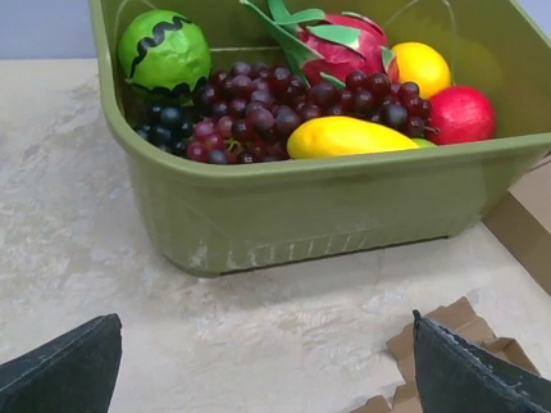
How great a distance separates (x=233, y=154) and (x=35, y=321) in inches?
8.39

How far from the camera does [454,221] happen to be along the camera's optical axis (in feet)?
1.511

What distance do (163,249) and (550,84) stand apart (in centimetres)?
36.4

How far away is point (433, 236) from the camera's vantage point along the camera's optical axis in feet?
1.569

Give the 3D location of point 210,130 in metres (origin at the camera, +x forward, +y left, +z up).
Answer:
(0.465, 0.059, 0.069)

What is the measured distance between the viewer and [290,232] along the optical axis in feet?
1.274

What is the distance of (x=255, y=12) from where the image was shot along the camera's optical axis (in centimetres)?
49.5

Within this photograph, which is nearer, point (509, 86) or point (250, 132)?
point (250, 132)

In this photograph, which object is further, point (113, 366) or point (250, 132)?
point (250, 132)

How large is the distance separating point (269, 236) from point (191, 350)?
0.114 m

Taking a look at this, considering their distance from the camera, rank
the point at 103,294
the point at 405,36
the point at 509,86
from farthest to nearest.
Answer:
the point at 405,36 > the point at 509,86 > the point at 103,294

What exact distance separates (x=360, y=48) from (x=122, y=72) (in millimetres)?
222

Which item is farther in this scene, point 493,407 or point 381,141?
point 381,141

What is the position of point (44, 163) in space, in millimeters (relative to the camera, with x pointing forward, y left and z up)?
(496, 225, 41)

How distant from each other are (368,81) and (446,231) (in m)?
0.159

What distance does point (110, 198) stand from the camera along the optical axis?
0.482 meters

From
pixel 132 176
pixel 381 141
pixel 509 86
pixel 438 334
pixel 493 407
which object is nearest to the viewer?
pixel 493 407

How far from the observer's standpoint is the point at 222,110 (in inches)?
18.76

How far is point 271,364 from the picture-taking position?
401 mm

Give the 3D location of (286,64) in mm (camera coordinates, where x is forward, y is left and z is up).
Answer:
(544, -12, 150)

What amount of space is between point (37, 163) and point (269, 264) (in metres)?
0.251

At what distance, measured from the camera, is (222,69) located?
0.541m

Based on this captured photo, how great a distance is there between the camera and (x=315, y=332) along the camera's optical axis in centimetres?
42.4
